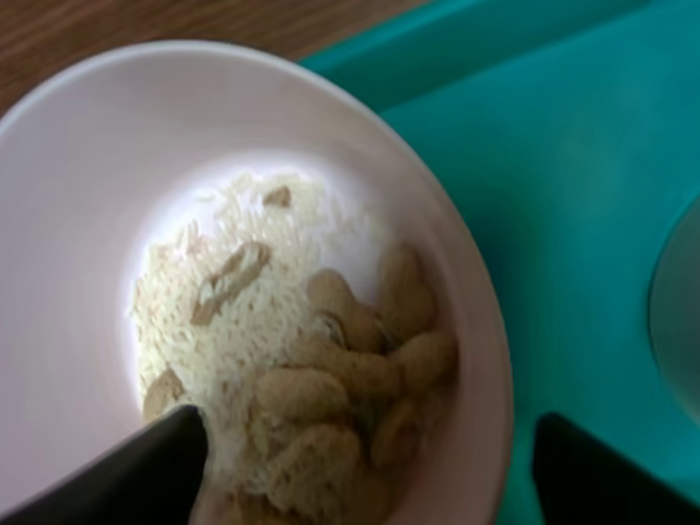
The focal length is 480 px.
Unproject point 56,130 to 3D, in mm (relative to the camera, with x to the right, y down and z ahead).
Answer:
(-59, -27, 97)

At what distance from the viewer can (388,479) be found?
4.20 inches

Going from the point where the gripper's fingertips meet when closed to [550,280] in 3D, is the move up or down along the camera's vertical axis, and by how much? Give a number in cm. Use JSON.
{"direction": "up", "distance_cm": 3.0}

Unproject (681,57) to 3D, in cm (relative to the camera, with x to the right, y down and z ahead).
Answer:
(7.3, -4.5, 10.0)

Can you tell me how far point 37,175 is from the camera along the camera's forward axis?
103mm

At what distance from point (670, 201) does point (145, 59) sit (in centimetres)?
11.3

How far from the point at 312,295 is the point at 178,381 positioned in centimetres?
4.6

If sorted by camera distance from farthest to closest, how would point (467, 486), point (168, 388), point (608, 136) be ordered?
point (168, 388)
point (608, 136)
point (467, 486)

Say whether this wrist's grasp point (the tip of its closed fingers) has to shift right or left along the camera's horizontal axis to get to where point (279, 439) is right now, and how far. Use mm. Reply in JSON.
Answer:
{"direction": "left", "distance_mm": 20}

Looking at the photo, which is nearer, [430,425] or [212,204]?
[430,425]

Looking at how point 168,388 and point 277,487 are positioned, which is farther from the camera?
point 168,388

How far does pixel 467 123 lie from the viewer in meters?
0.115

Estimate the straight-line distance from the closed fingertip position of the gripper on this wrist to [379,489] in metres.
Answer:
0.020

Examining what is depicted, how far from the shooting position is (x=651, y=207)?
0.105 meters

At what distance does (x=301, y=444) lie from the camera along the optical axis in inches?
4.16

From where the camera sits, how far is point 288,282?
0.124m

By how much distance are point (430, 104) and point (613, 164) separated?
0.045 meters

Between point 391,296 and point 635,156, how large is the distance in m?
0.065

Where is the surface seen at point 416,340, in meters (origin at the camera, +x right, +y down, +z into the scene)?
(0.015, 0.018, 0.108)

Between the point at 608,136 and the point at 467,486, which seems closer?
the point at 467,486

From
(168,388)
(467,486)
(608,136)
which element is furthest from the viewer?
(168,388)

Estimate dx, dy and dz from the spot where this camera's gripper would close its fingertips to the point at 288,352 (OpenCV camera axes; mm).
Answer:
(-19, -12, 22)

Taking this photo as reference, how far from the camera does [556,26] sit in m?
0.106

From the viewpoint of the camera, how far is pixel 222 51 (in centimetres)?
8.0

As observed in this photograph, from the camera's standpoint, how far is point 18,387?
114 mm

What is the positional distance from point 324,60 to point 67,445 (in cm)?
11.4

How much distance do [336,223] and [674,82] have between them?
0.275ft
